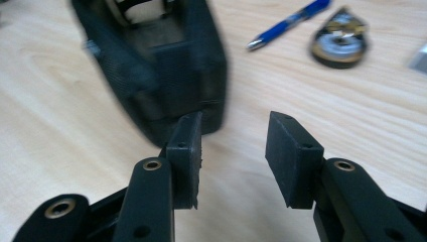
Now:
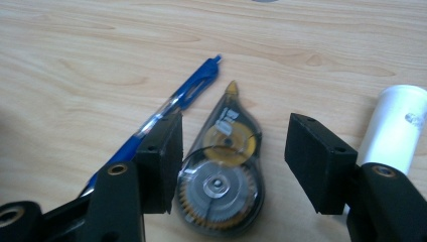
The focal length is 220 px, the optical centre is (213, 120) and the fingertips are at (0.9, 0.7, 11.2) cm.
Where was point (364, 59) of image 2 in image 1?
out of view
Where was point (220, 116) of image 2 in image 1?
[335, 17]
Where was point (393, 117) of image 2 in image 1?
out of view
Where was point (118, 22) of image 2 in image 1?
out of view
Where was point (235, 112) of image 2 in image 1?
[347, 15]
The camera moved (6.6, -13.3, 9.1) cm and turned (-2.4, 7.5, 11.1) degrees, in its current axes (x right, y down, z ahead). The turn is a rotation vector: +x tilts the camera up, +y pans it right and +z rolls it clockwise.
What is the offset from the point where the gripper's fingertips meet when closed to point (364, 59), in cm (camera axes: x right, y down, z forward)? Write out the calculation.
In image 1: out of view, so can't triangulate
Depth ≈ 17.9 cm
Right of the camera = (x − centre x) × depth / focal length = (364 − 213) × 17.9 / 220 = 12.3 cm
Down from the camera = (y − centre y) × depth / focal length = (59 − 120) × 17.9 / 220 = -5.0 cm
From the fingertips = (right, down, depth) − fingertips = (12.3, -5.0, 17.9) − (0.9, 0.7, 11.2) = (11.4, -5.7, 6.7) cm
If I closed now, would that point be between the fingertips? no
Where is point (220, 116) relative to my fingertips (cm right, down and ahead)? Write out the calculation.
In image 1: (335, 17)
Lens distortion: small
Corrected for the turn = (335, 17) rotated by (2.4, -7.5, -11.1) degrees = (280, -7)
Shift in y = -7 − 116 = -123 px
Pixels from centre = -7 − 120 = -127 px
Depth = (focal length × move down − pixels from centre × move ahead) / shift = (220 × (-13.3) − (-127) × 9.1) / (-123) = (-2926 − (-1155.7)) / (-123) = -1770.3 / (-123) = 14.4 cm
Right of the camera = (x − centre x) × depth / focal length = (220 − 213) × 14.4 / 220 = 0.5 cm
Down from the camera = (y − centre y) × depth / focal length = (116 − 120) × 14.4 / 220 = -0.3 cm
From the fingertips = (right, down, depth) − fingertips = (0.5, -0.3, 14.4) − (0.9, 0.7, 11.2) = (-0.4, -1.0, 3.2) cm
If I closed now, would that point be between the fingertips? no
